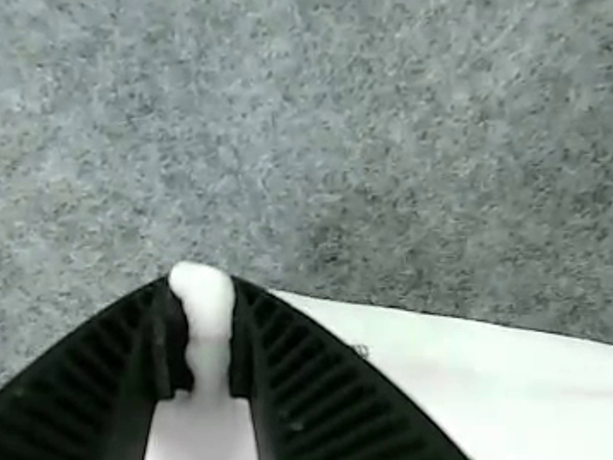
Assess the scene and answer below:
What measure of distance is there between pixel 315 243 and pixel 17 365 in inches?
2.80

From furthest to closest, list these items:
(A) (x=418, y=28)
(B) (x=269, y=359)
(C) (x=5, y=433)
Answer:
(A) (x=418, y=28)
(B) (x=269, y=359)
(C) (x=5, y=433)

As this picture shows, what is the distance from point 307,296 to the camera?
0.548 feet

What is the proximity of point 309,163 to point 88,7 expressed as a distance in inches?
2.08

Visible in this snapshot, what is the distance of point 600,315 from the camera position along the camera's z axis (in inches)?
6.80

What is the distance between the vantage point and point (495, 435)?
0.17 meters

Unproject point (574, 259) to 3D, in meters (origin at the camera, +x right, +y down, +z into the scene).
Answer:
(0.055, 0.006, 0.168)

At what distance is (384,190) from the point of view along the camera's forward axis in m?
0.16

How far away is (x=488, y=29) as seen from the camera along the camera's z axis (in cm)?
15.0

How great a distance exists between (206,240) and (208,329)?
0.04 meters

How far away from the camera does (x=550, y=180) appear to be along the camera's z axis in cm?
16.2

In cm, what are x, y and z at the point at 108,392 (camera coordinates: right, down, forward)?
(-2.6, 2.1, 10.2)

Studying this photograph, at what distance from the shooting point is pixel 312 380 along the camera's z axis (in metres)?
0.11

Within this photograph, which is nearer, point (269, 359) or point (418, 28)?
point (269, 359)

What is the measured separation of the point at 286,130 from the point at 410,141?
0.081ft

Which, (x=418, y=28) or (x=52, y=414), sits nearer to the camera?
(x=52, y=414)

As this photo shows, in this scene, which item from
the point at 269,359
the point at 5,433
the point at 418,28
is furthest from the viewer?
the point at 418,28

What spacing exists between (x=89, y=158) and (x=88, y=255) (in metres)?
0.02

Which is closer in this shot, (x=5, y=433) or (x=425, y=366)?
(x=5, y=433)

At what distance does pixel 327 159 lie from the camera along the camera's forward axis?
15.7cm

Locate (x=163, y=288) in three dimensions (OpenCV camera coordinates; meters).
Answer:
(-0.024, 0.010, 0.129)

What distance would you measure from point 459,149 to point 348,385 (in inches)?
2.75

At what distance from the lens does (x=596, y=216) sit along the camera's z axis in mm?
165
